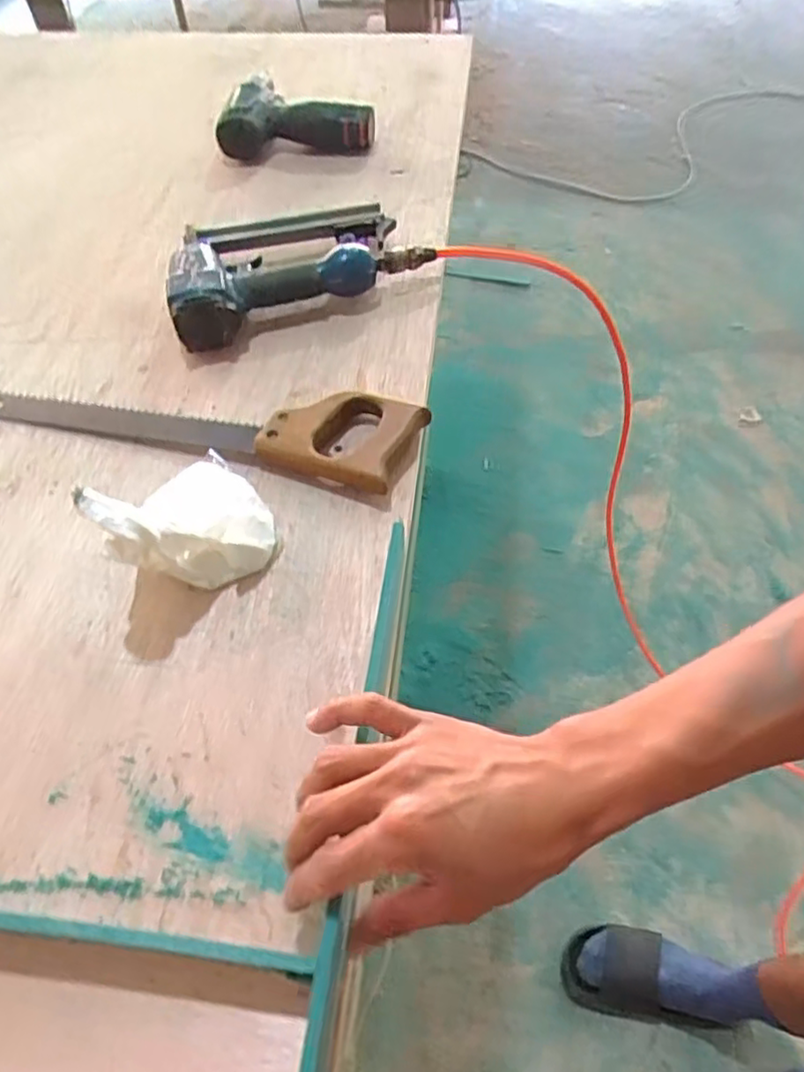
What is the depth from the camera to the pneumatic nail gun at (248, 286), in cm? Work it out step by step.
Edges: (183, 346), (433, 249)
True size parallel to the image plane ≈ 27.2 cm
Size in pixels = √((433 - 183)² + (346 - 249)²) = 268 px
Focal length ≈ 670 px
Distance = focal length × true size / size in pixels = 670 × 27.2 / 268 = 68.0 cm
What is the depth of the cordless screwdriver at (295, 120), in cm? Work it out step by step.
Edges: (216, 121), (375, 120)
True size parallel to the image plane ≈ 20.5 cm
Size in pixels = √((375 - 216)² + (121 - 120)²) = 159 px
Distance = focal length × true size / size in pixels = 670 × 20.5 / 159 = 86.4 cm
